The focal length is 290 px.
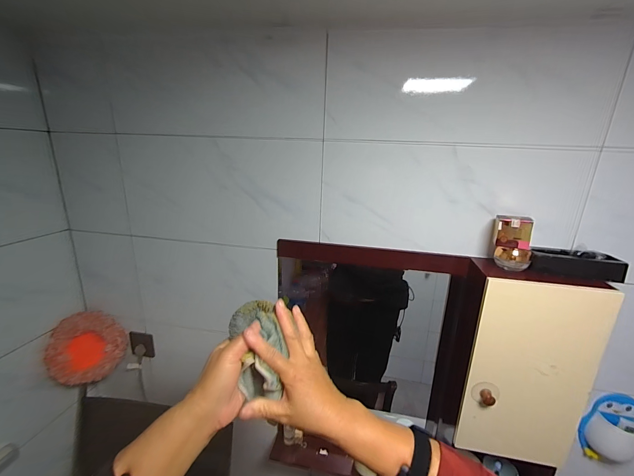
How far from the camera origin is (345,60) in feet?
2.20

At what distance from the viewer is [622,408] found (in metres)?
0.76

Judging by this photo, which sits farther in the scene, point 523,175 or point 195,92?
point 195,92

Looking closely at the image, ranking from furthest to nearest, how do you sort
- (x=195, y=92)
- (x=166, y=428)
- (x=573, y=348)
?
1. (x=195, y=92)
2. (x=573, y=348)
3. (x=166, y=428)

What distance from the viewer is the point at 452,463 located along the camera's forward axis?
0.33 meters

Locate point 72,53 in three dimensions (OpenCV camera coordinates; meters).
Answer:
(-0.683, -0.514, 0.822)

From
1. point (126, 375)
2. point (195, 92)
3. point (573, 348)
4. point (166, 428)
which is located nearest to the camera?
point (166, 428)

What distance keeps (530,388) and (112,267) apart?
1377mm

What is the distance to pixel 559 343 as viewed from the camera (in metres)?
0.63

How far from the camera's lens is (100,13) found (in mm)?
666

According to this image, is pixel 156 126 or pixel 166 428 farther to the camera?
pixel 156 126

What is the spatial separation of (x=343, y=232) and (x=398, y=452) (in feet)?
1.78

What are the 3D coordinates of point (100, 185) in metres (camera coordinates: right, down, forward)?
(-0.763, -0.185, 1.040)

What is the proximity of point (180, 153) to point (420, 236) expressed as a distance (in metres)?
0.70

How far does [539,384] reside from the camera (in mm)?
653

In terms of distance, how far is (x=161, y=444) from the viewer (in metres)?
0.31

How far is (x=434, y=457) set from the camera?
33.1 cm

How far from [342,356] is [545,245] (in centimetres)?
120.0

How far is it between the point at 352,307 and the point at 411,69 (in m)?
1.15

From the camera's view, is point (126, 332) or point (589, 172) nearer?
point (589, 172)

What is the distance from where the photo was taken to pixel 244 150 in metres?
0.78

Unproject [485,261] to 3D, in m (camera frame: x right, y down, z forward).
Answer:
(0.409, 0.056, 0.716)

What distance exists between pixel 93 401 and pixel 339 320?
3.554ft
